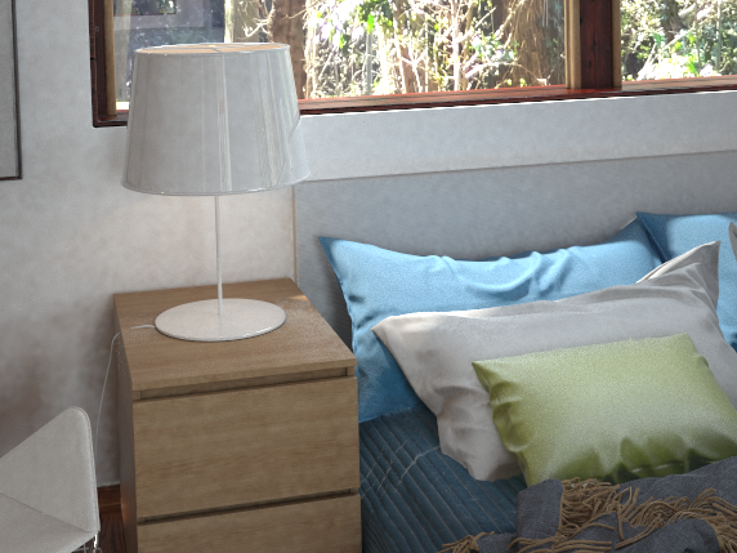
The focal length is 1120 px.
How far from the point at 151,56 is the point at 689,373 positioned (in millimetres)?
1218

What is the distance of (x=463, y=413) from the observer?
2347mm

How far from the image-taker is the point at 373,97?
293cm

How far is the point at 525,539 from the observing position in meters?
1.94

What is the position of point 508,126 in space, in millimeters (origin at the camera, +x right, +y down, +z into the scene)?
(361, -380, 2900)

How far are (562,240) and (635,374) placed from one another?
2.55 ft

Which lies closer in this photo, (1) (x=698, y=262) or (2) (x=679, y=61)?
(1) (x=698, y=262)

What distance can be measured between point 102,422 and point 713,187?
5.51ft

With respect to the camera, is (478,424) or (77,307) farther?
(77,307)

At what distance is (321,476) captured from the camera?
2283 millimetres

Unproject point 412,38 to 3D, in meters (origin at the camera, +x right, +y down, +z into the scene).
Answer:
(0.12, -0.62, 2.92)

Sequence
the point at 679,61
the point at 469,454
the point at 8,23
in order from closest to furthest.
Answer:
1. the point at 469,454
2. the point at 8,23
3. the point at 679,61

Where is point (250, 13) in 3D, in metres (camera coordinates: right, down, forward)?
(-0.30, -0.66, 2.78)

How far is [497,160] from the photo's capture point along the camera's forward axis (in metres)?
2.92

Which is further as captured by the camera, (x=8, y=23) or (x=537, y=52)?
(x=537, y=52)

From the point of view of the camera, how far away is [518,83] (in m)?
3.03

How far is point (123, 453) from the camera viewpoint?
2594 mm

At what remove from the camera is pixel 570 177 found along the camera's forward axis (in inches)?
116

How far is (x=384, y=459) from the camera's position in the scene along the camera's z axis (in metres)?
2.44

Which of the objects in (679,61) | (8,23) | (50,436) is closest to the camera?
(50,436)

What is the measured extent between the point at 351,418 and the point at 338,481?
0.12 m

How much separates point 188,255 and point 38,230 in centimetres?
36

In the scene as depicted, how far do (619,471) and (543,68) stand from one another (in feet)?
4.09
